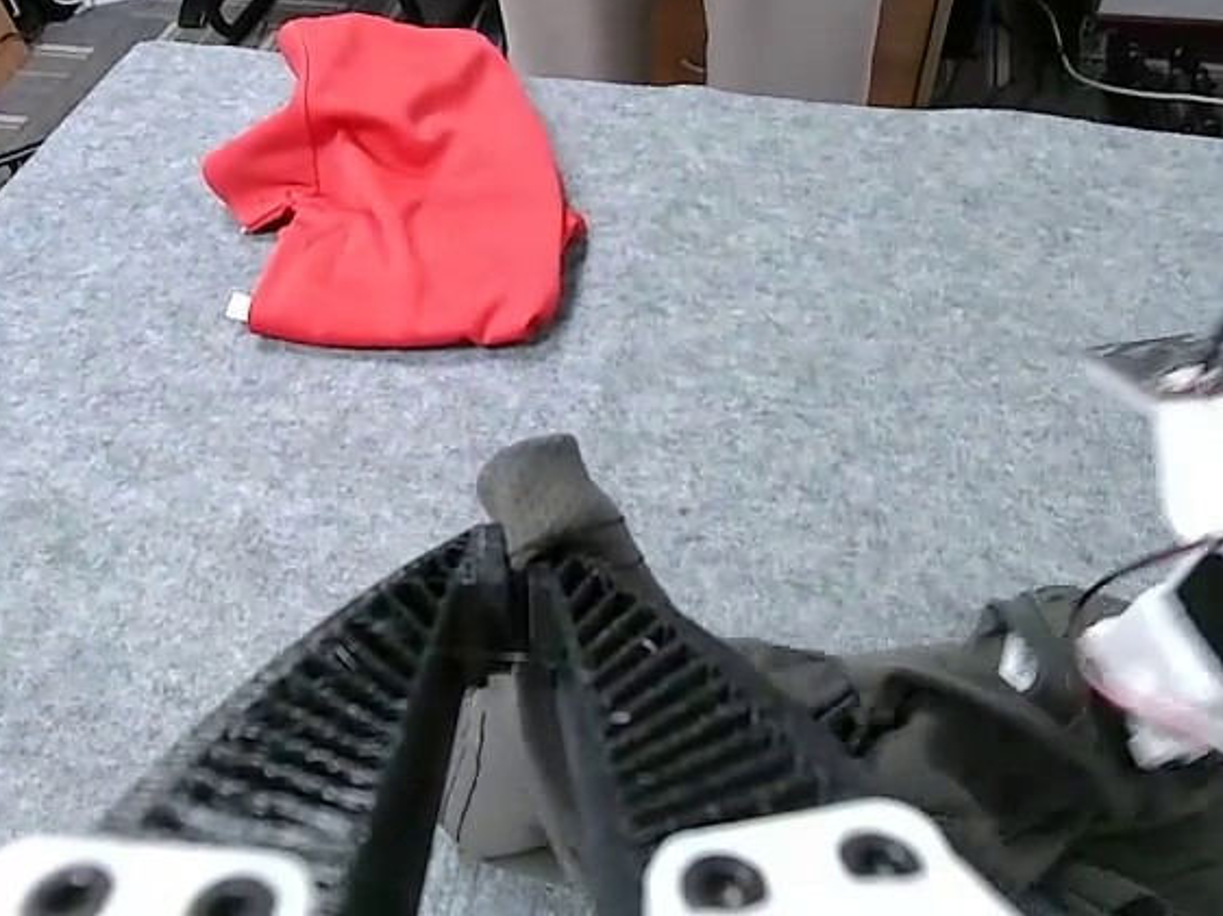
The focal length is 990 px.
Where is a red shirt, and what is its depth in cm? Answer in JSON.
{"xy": [399, 177], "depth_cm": 60.7}
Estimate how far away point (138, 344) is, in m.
0.558
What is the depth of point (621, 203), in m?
0.577
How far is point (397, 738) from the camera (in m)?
0.092
